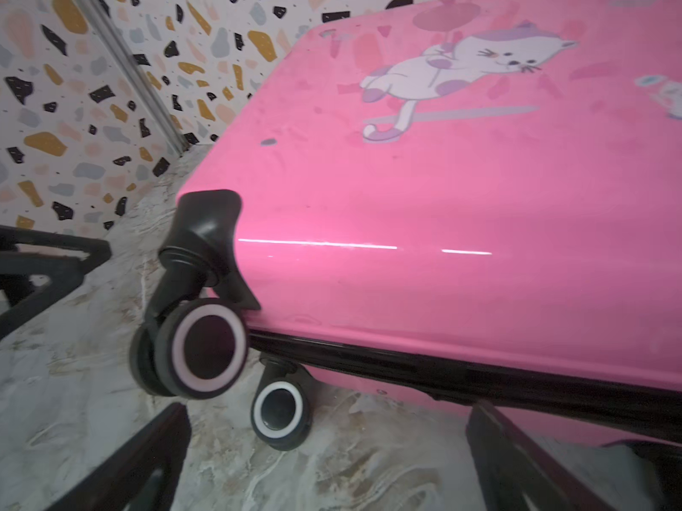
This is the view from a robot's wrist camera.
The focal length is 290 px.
Does the camera see the spot at pixel (64, 337) from a shorter distance than the spot at pixel (241, 293)?
A) Yes
B) No

B) No

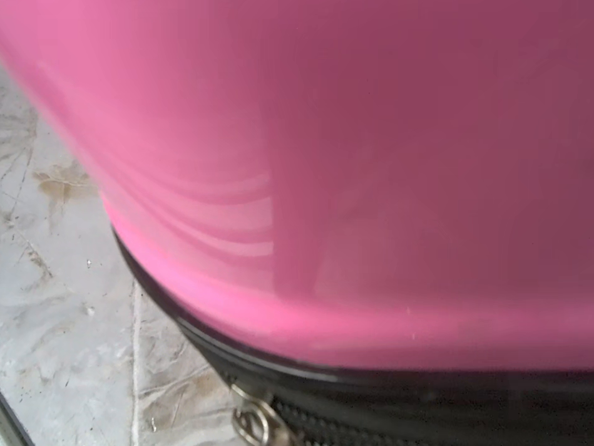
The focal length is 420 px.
Does the camera see the spot at pixel (24, 103) from a shorter distance than the spot at pixel (129, 398)?
A) Yes
B) No

B) No

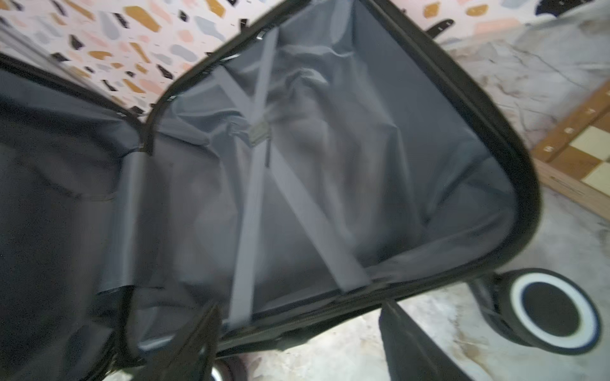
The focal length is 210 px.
Does the camera see the spot at pixel (115, 293) from a shorter distance than the spot at pixel (445, 73)?
A) No
B) Yes

A) No

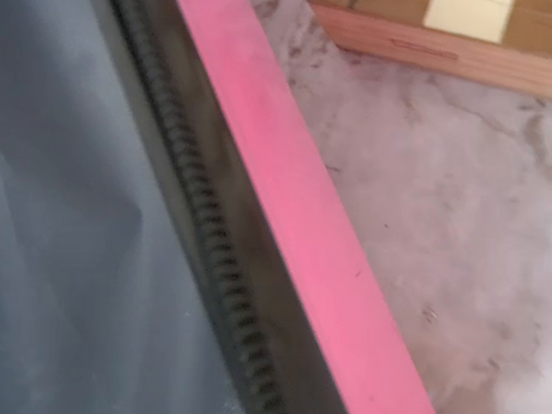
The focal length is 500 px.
Does the camera see the spot at pixel (316, 111) from a shorter distance than the spot at pixel (417, 223)?
A) Yes
B) No

B) No

